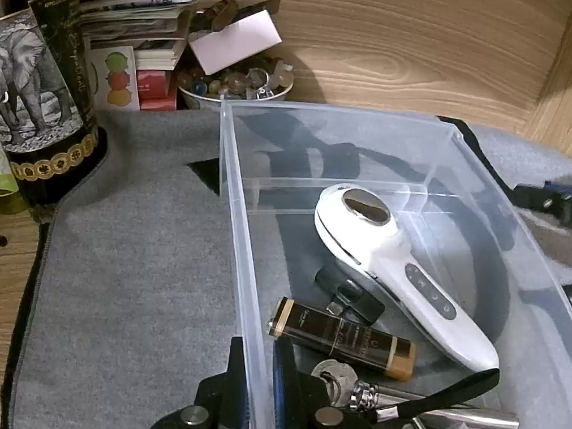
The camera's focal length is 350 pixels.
Measured side to side, is the black-and-gold tube larger than 40 millimeters?
no
distance from the elephant label at column 33, row 63 to the black-and-gold tube at column 343, row 335?
219 millimeters
Farther one, the black-and-gold tube or the grey mat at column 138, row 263?
the grey mat
